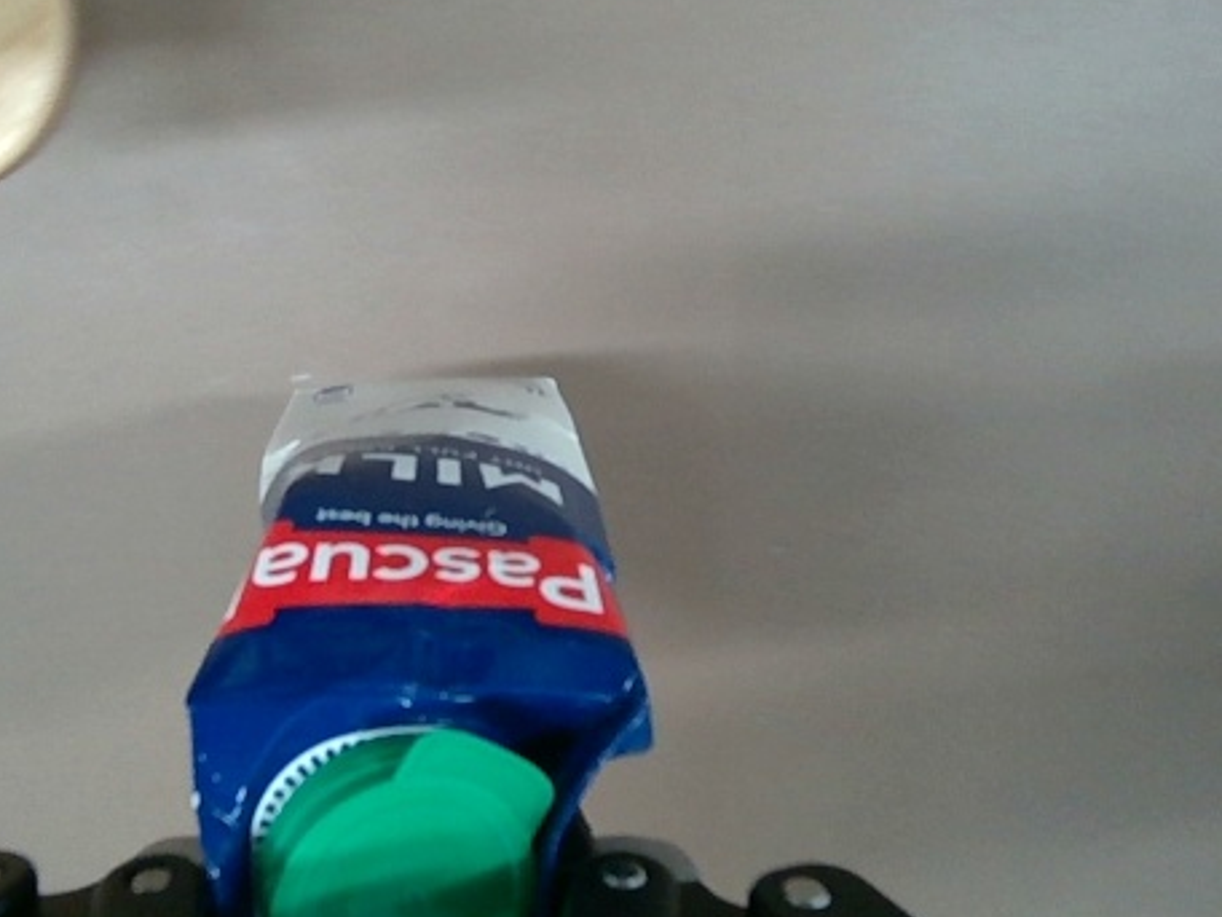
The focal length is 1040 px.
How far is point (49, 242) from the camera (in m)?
0.381
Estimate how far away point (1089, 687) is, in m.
0.424
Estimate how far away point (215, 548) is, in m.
0.405
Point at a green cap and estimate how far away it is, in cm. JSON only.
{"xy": [400, 891], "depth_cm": 10.9}
